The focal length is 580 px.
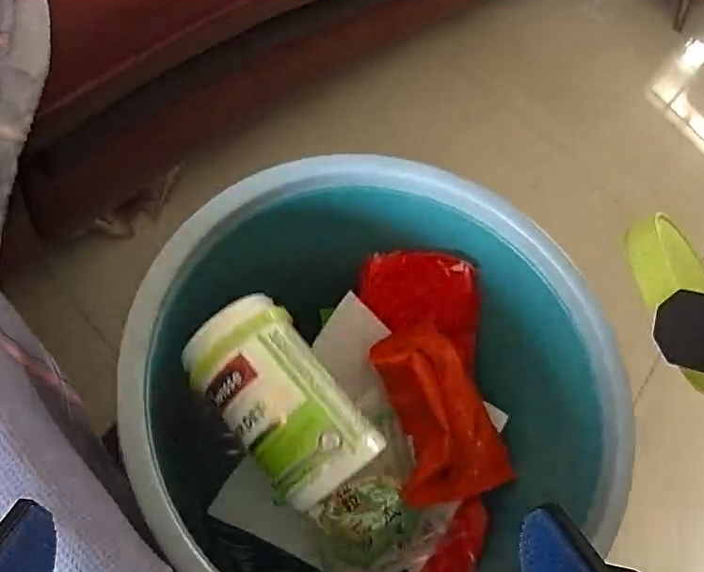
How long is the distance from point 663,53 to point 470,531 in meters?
1.544

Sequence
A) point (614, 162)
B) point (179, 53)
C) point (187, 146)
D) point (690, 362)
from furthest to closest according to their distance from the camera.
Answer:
1. point (614, 162)
2. point (187, 146)
3. point (179, 53)
4. point (690, 362)

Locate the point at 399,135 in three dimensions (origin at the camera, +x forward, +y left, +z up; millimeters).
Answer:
(899, -78, 240)

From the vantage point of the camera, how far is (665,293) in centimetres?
13.6

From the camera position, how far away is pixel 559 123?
3.378 feet

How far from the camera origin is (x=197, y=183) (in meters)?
0.765

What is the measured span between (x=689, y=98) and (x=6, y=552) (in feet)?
5.288

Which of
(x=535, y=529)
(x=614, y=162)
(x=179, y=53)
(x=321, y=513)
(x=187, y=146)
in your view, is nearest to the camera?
(x=535, y=529)

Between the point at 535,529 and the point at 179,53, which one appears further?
the point at 179,53

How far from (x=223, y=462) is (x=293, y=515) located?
45 mm

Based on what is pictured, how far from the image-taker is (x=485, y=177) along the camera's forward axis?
90.0cm

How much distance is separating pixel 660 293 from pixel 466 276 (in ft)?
0.589

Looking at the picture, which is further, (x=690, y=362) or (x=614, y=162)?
(x=614, y=162)

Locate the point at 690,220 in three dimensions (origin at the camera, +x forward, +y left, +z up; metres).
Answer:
(1.016, -0.680, 0.146)

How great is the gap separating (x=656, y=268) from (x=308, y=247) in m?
0.191

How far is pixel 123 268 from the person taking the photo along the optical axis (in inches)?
27.03

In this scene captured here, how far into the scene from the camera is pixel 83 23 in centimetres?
35.8

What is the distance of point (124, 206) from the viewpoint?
0.690m

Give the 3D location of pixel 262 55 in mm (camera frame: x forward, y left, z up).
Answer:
(577, 89, 246)

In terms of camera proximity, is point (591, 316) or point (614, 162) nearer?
point (591, 316)

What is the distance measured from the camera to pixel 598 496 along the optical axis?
0.238 meters

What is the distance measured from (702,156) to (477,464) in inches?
47.13

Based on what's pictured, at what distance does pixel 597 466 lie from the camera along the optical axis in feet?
0.821
